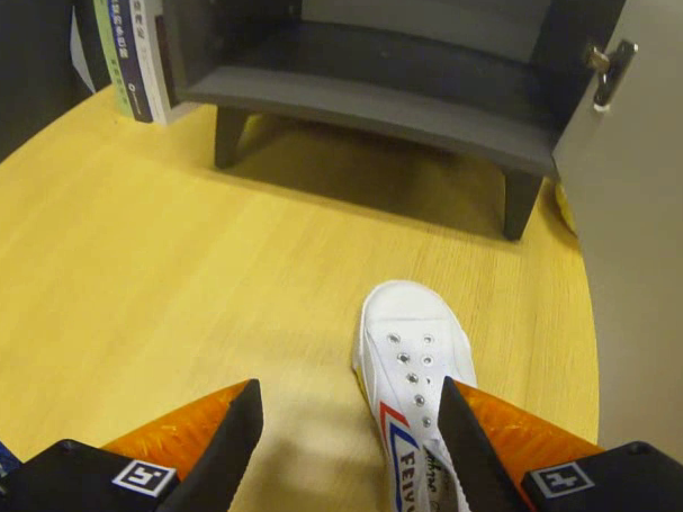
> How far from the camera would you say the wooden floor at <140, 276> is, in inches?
I'd estimate 11.5 in.
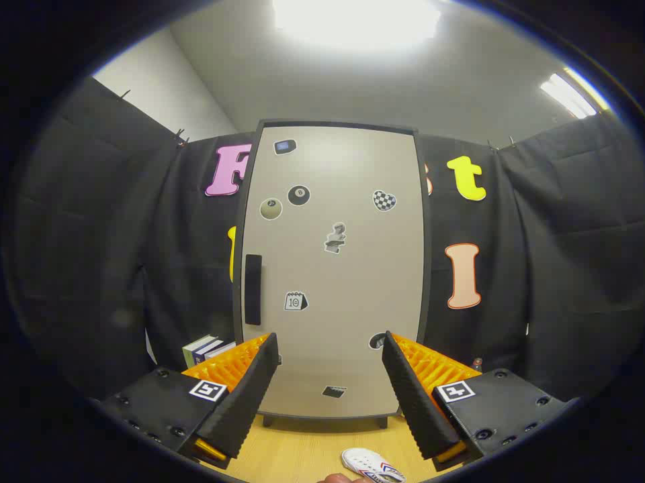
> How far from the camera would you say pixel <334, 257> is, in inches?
I'd estimate 16.1 in.
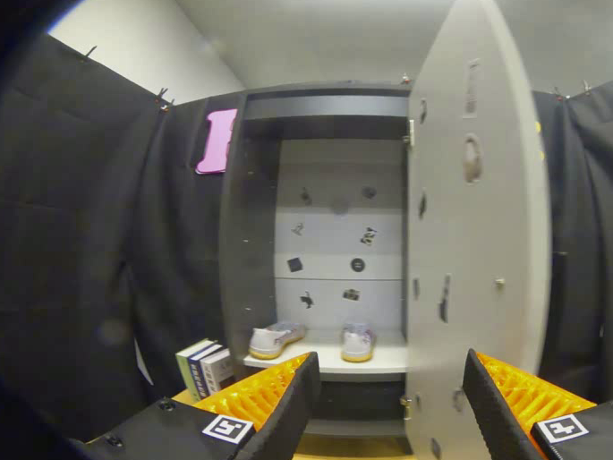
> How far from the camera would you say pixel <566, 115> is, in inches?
I'd estimate 24.9 in.
